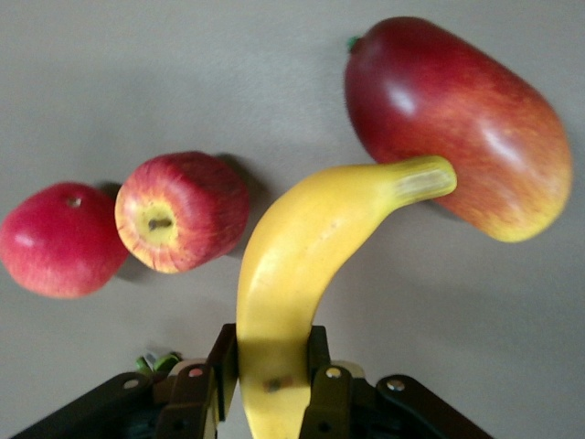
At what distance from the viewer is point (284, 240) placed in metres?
0.130

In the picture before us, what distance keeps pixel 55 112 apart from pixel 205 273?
169 mm

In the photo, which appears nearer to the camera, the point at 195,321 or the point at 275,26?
the point at 275,26

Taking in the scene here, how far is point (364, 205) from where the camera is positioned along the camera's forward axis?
12.9cm

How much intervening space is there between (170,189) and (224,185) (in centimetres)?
3.0

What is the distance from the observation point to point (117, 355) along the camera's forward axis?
31.8 cm

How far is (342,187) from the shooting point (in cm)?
13.0

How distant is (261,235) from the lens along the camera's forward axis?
136 millimetres

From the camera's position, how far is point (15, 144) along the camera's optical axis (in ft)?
0.946

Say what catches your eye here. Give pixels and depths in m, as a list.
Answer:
- banana (302, 265): 0.129 m
- rounder red fruit (59, 240): 0.215 m
- apple (184, 210): 0.183 m
- red-and-yellow mango (457, 128): 0.141 m

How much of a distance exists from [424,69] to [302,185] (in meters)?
0.068

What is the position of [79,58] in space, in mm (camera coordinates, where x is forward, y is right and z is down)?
(250, -154, -117)

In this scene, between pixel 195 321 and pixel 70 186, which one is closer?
pixel 70 186

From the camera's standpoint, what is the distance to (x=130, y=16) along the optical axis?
230mm

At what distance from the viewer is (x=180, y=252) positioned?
0.621ft

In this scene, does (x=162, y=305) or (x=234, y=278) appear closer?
(x=234, y=278)

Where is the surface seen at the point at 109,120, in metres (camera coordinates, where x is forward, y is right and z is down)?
(0.256, -0.135, -0.075)

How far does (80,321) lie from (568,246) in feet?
1.235
